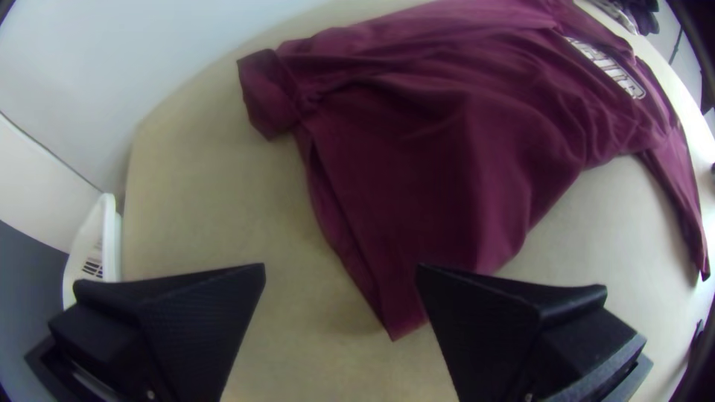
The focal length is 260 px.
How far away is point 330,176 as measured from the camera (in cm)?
19.2

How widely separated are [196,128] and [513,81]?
1.185ft

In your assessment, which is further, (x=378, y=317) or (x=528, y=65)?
(x=528, y=65)

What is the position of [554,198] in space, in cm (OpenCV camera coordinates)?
(15.4, -0.6, 13.6)

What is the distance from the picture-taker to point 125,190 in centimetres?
29.9

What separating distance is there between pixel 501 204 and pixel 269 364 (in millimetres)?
190

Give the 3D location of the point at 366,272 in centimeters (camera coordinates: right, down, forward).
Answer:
(1.8, 4.3, 16.3)

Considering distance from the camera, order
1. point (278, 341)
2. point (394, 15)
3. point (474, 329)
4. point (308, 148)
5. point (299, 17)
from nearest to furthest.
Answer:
point (474, 329), point (278, 341), point (308, 148), point (394, 15), point (299, 17)

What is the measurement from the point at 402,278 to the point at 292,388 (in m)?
0.11

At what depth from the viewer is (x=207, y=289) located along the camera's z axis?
0.07 m

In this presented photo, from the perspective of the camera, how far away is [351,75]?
0.22m

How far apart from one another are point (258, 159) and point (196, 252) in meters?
0.10

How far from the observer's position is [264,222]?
7.89 inches

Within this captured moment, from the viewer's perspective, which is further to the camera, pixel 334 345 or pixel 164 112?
pixel 164 112

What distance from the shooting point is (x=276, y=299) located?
0.17 metres

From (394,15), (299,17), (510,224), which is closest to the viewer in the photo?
(510,224)

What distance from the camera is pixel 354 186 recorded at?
0.18 metres

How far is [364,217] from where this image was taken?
174 millimetres

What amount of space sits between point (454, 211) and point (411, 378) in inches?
4.26

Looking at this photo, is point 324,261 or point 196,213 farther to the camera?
point 196,213

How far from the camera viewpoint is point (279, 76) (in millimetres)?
200

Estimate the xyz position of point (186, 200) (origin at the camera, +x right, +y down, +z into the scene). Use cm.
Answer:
(-16.2, -0.6, 23.9)

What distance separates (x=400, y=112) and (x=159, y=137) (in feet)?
1.14
